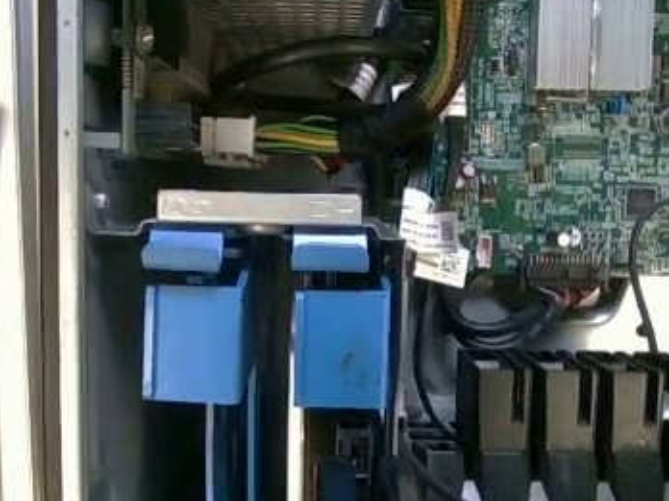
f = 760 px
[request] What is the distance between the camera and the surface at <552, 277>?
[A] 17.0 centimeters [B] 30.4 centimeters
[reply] B
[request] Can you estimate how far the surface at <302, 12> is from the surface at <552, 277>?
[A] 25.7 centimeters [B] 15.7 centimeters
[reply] B
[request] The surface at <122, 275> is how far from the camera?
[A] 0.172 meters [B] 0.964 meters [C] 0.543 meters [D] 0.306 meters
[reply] A
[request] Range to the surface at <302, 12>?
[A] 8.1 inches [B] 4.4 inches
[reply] A
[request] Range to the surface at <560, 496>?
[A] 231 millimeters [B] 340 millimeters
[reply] A
